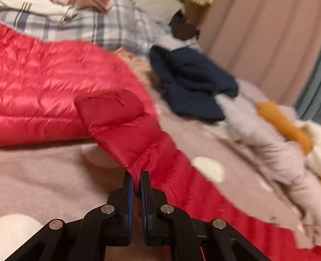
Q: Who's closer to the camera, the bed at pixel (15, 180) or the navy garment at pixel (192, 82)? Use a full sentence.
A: Of the bed at pixel (15, 180) and the navy garment at pixel (192, 82), the shallower in depth is the bed.
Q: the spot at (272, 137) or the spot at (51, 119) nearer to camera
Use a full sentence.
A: From the camera's viewpoint, the closer of the spot at (272, 137) and the spot at (51, 119) is the spot at (51, 119).
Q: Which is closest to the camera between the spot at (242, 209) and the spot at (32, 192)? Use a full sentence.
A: Looking at the spot at (242, 209) and the spot at (32, 192), the camera sits closer to the spot at (32, 192).
